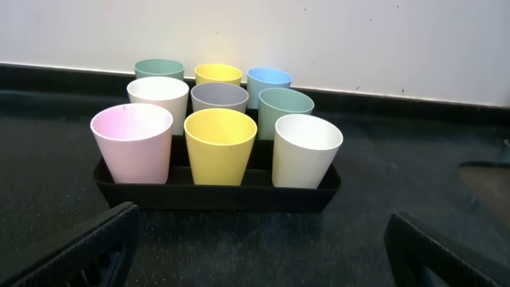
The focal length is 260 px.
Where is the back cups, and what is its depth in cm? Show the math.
Location: (218, 73)
Endpoints: (195, 73), (241, 75)
Apparent size = sqrt((241 - 195)**2 + (75 - 73)**2) = 46 px
Real size ~ 7.9 cm
Distance from the camera = focal length * real size / apparent size = 260 * 7.9 / 46 = 44.7 cm
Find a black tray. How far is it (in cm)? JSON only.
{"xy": [215, 198], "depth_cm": 27.8}
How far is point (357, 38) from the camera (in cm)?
46.5
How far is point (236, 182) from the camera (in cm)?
29.6
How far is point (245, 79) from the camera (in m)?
0.500
